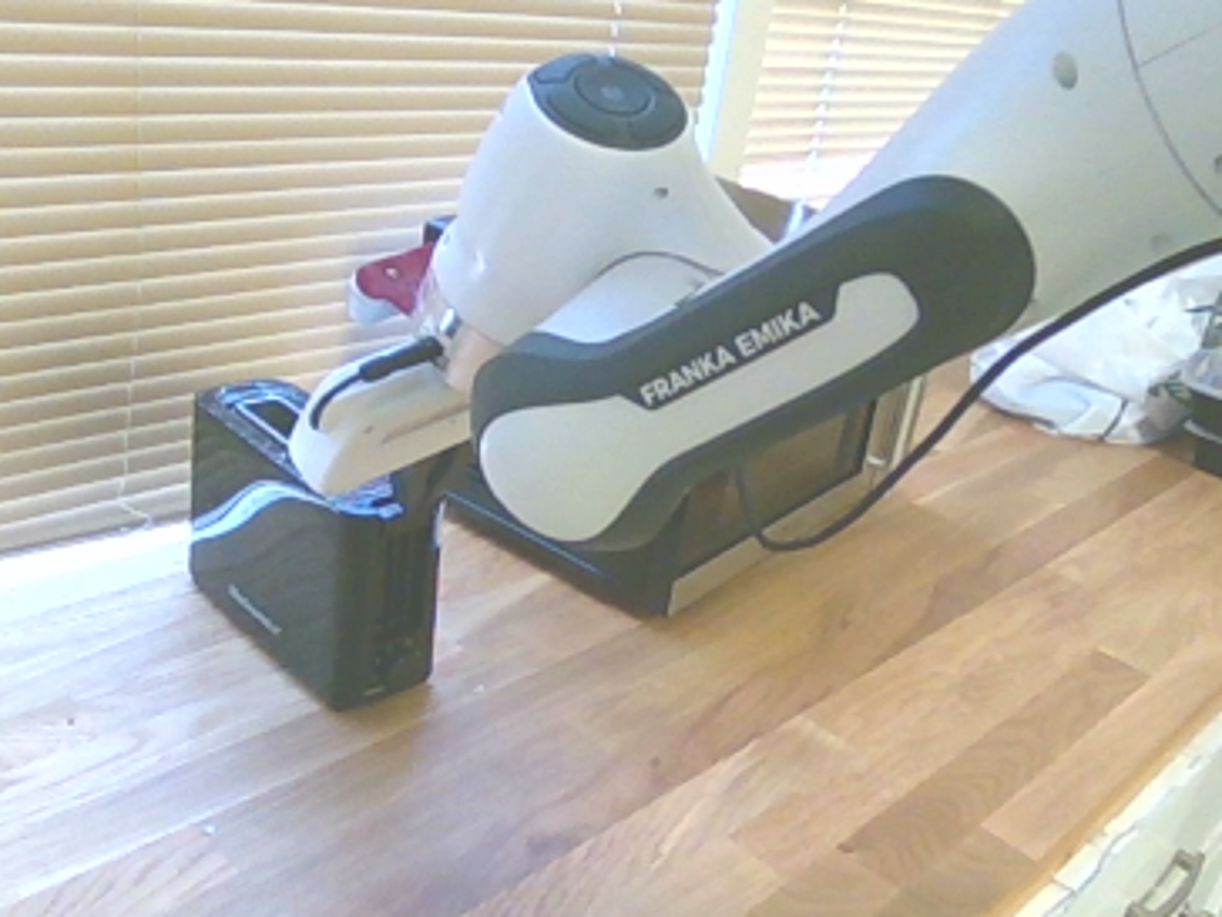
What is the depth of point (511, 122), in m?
0.571
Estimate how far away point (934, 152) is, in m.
0.428
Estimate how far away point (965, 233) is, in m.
0.418
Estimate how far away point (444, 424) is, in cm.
71.8
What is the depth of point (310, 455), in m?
0.687
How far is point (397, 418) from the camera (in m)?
0.671
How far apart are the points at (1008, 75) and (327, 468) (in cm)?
39.4
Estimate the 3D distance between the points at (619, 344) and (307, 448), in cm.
24.3
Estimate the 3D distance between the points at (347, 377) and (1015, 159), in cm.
34.4
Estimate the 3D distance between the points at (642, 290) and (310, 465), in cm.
22.2
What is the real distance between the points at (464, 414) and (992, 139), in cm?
37.1
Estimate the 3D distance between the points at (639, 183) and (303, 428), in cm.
23.0
